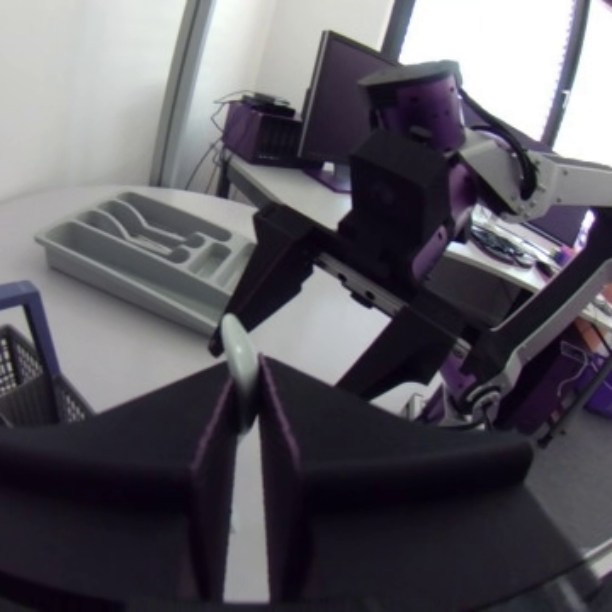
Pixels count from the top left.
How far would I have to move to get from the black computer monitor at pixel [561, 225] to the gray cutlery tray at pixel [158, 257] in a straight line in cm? 189.4 centimetres.
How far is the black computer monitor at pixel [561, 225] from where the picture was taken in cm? 143.1 centimetres.
